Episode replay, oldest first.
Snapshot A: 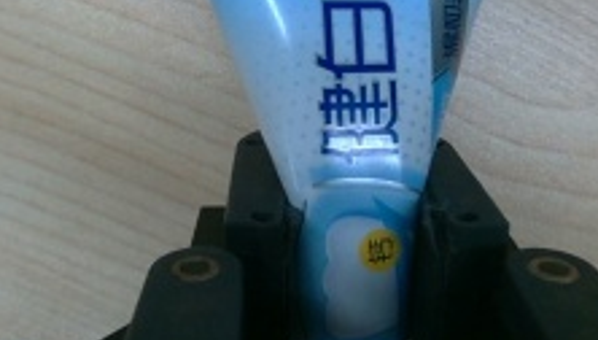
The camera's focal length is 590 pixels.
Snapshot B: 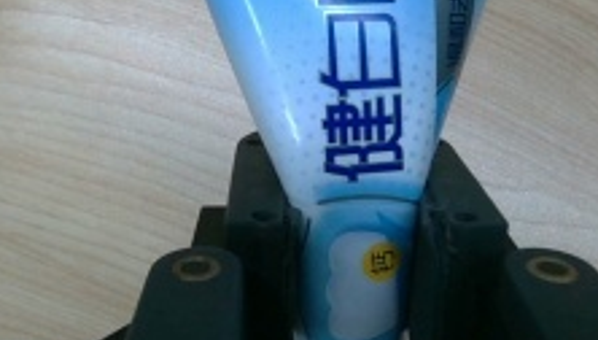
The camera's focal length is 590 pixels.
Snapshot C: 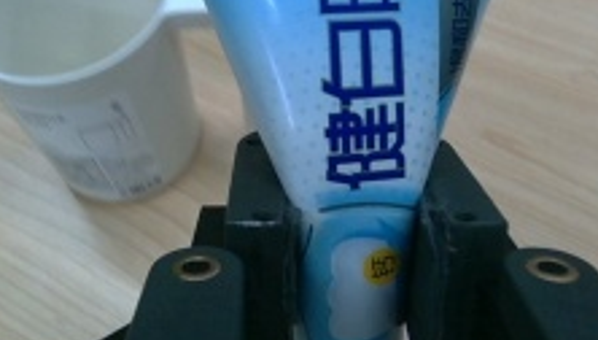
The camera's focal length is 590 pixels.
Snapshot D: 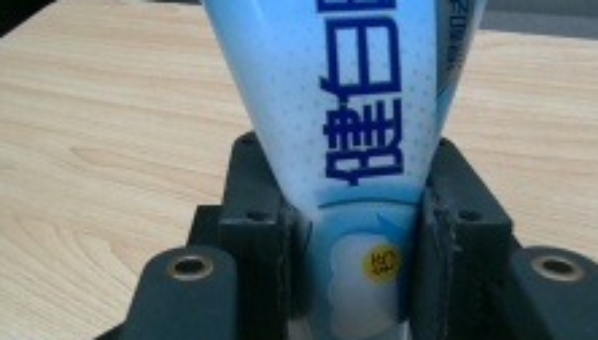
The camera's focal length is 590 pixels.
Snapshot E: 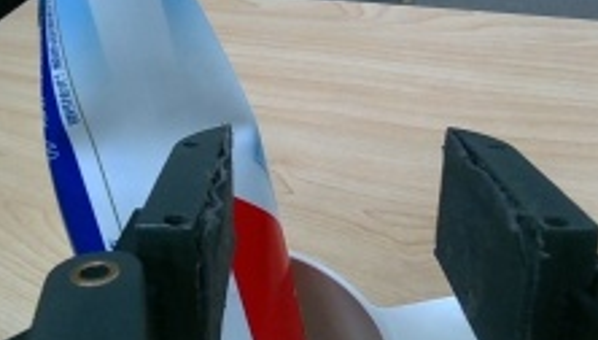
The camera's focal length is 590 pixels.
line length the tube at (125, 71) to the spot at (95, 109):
0.8 centimeters.
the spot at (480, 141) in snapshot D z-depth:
31.0 centimeters.
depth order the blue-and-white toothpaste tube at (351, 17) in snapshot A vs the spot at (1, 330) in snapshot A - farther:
The spot at (1, 330) in snapshot A.
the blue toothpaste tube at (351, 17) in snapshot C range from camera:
7.4 centimeters.
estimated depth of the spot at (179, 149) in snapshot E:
8.7 centimeters.
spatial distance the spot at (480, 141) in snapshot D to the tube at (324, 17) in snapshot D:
25.4 centimeters.
